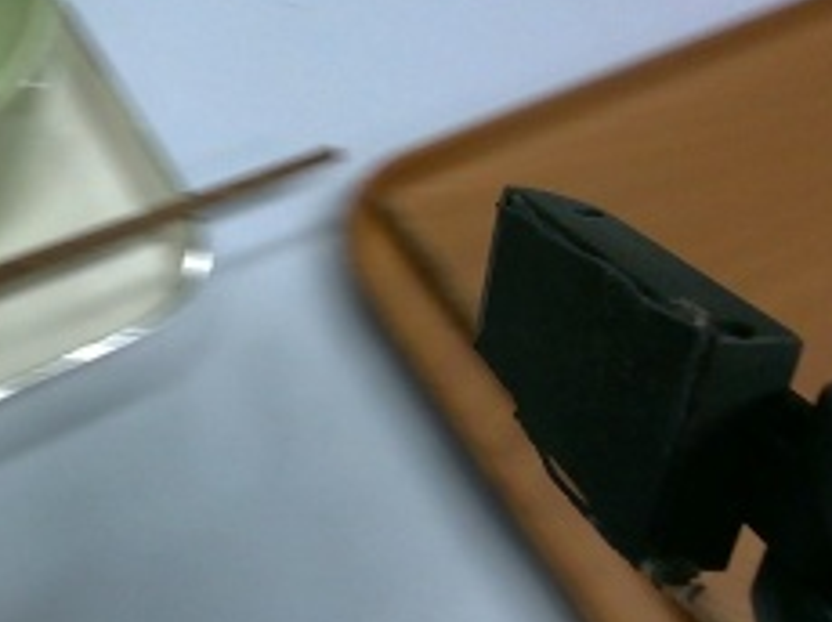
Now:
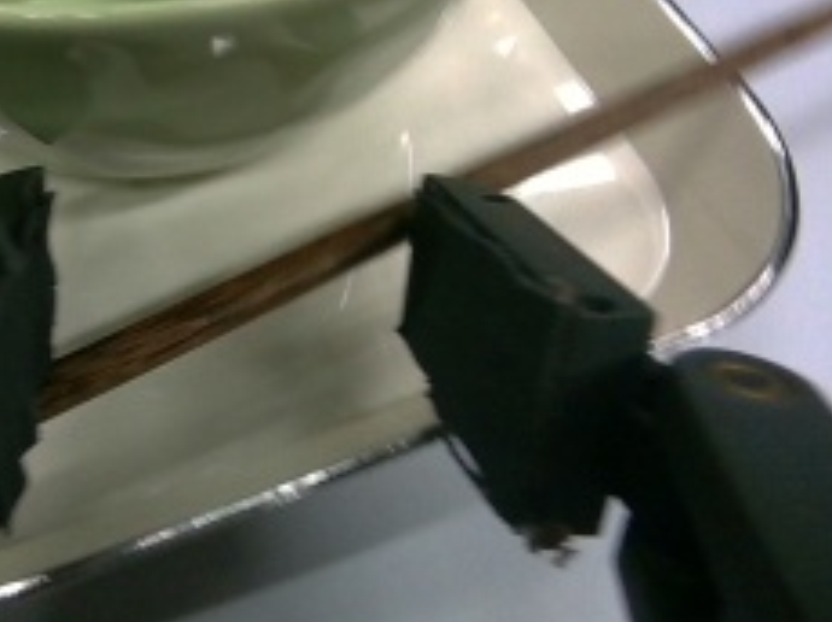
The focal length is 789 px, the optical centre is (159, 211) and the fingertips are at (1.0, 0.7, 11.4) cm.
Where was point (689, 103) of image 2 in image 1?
[172, 223]
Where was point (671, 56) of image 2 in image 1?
[162, 185]
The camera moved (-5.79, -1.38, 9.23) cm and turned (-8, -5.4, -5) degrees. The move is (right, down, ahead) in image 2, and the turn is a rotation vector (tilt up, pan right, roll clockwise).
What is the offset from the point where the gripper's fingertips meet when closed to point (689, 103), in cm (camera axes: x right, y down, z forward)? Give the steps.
Same point in image 1: (172, 223)
Lens distortion: small
Without the rotation = (172, 223) rotated by (8, 5.4, 5) degrees = (251, 117)
Shift in x = 251 - 689 = -438 px
Pixels from centre = 251 - 159 = 92 px
Depth = (focal length * move right - pixels from centre * move ahead) / shift = (789 * (-5.79) - 92 * 9.23) / (-438) = (-4568.31 - 849.16) / (-438) = -5417.47 / (-438) = 12.4 cm
Right of the camera = (x - centre x) * depth / focal length = (689 - 159) * 12.4 / 789 = 8.3 cm
Down from the camera = (y - centre y) * depth / focal length = (103 - 211) * 12.4 / 789 = -1.7 cm
From the fingertips = (right, down, depth) - fingertips = (8.3, -1.7, 12.4) - (1.0, 0.7, 11.4) = (7.3, -2.4, 1.0) cm
Between the fingers? no
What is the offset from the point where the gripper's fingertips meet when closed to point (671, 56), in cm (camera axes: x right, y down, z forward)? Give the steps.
Same point in image 1: (162, 185)
Lens distortion: small
Without the rotation = (162, 185) rotated by (8, 5.4, 5) degrees = (244, 77)
Shift in x = 244 - 671 = -427 px
Pixels from centre = 244 - 159 = 85 px
Depth = (focal length * move right - pixels from centre * move ahead) / shift = (789 * (-5.79) - 85 * 9.23) / (-427) = (-4568.31 - 784.55) / (-427) = -5352.86 / (-427) = 12.5 cm
Right of the camera = (x - centre x) * depth / focal length = (671 - 159) * 12.5 / 789 = 8.1 cm
Down from the camera = (y - centre y) * depth / focal length = (56 - 211) * 12.5 / 789 = -2.5 cm
From the fingertips = (right, down, depth) - fingertips = (8.1, -2.5, 12.5) - (1.0, 0.7, 11.4) = (7.1, -3.2, 1.1) cm
Between the fingers? no
